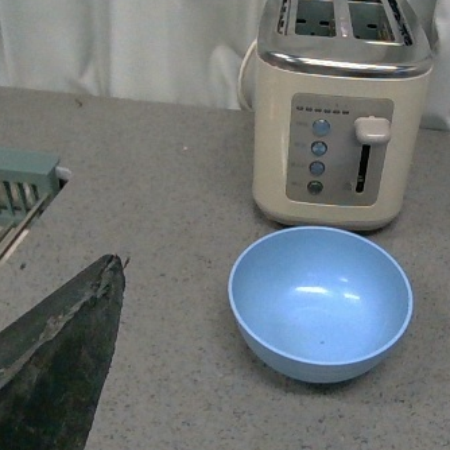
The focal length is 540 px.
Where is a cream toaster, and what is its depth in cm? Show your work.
Location: (345, 57)
Edges: (254, 98), (421, 112)
Span in pixels = √((421 − 254)² + (112 − 98)²) = 168 px
True span ≈ 14.3 cm
Depth = focal length × true span ÷ span in pixels = 540 × 14.3 ÷ 168 = 46.0 cm
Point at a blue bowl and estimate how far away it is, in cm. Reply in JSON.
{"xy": [321, 299], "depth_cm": 45.1}
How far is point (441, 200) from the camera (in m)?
0.591
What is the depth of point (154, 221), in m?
0.532
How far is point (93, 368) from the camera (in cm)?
8.7
